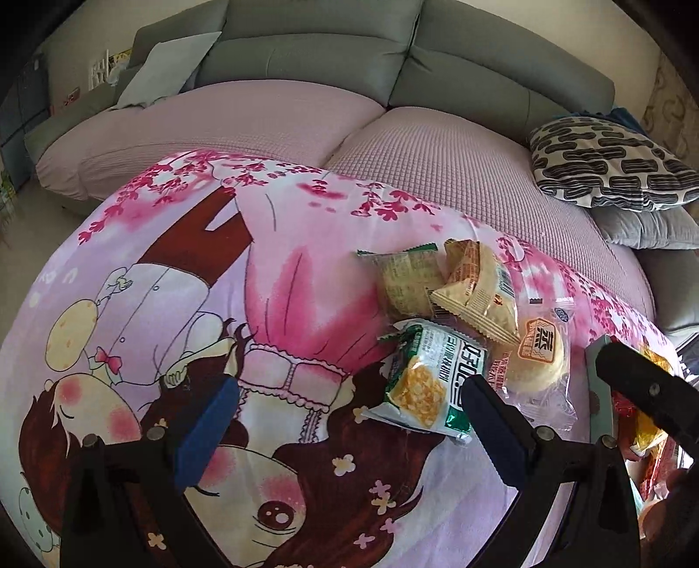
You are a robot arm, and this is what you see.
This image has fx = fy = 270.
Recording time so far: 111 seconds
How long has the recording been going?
111 seconds
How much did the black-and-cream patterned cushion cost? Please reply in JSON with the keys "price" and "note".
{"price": null, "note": "The photo can't show what the cushion cost."}
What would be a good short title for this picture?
Wrapped snacks on a cartoon-print cloth
Identify whichever of the printed cloth seen at <271, 271> and the spot at pixel <225, 467> lies farther from the camera.
The printed cloth seen at <271, 271>.
I want the one farther from the camera, the spot at pixel <408, 443> or the spot at pixel <364, 343>.
The spot at pixel <364, 343>.
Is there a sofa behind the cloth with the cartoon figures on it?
Yes, a sofa stands behind it.
